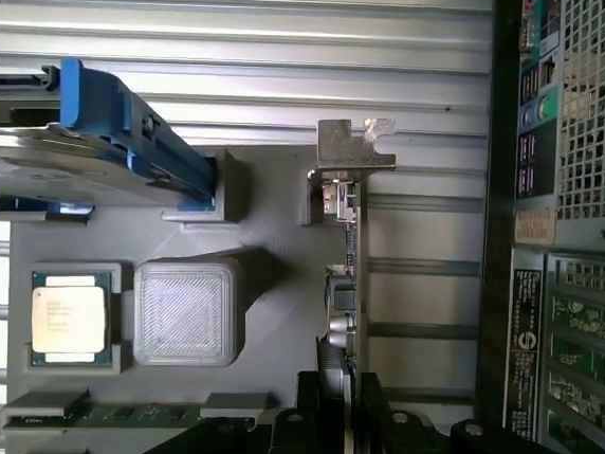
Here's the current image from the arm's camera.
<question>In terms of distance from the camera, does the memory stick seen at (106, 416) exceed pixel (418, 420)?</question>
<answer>Yes</answer>
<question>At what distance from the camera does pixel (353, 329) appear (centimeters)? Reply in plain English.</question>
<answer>The distance between the lens and pixel (353, 329) is 14.2 centimeters.</answer>
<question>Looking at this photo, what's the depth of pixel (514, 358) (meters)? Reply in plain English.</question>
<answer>The z-distance from the camera to pixel (514, 358) is 0.234 meters.</answer>
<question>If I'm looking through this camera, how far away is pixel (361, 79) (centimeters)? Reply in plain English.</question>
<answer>The range from the camera to pixel (361, 79) is 25.8 centimeters.</answer>
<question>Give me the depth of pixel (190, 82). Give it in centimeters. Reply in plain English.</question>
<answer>From the viewpoint of this photo, pixel (190, 82) is 26.0 centimeters away.</answer>
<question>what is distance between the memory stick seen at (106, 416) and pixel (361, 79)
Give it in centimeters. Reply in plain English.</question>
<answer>The distance of the memory stick seen at (106, 416) from pixel (361, 79) is about 24.7 centimeters.</answer>
